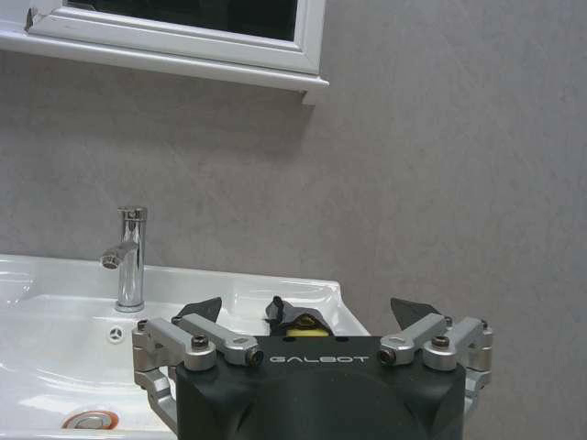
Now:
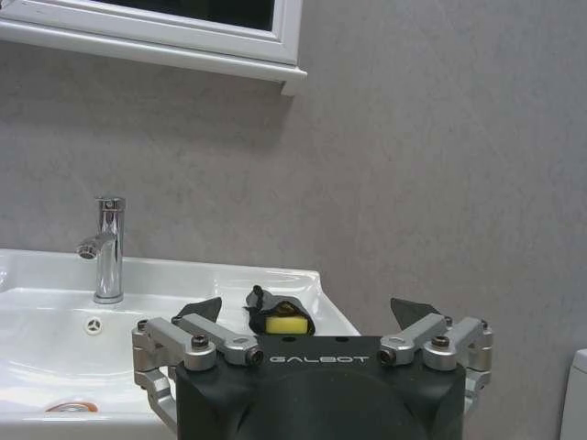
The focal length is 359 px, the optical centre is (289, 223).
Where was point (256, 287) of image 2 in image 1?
[276, 298]
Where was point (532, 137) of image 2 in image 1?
[561, 144]
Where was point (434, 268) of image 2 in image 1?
[457, 279]
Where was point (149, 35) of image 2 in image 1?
[172, 47]
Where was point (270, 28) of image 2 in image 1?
[291, 39]
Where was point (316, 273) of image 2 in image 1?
[336, 284]
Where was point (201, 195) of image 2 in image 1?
[221, 205]
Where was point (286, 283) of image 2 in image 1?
[307, 294]
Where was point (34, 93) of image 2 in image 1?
[61, 105]
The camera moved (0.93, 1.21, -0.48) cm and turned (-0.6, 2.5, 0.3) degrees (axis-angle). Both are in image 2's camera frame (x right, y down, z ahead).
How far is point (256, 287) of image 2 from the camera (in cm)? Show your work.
Match in image 1: (276, 298)
Lens distortion: small
Corrected for the turn = (276, 298) rotated by (0.6, -2.5, -0.3) degrees = (261, 294)
Disparity in y = 294 - 287 = 7 px, too small to triangulate
Depth: about 65.6 cm
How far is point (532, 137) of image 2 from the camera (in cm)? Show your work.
Match in image 1: (561, 144)
Lens distortion: small
Corrected for the turn = (561, 144) rotated by (0.6, -2.5, -0.3) degrees = (537, 141)
Disparity in x = 537 - 532 = 5 px, too small to triangulate
Depth: about 81.9 cm
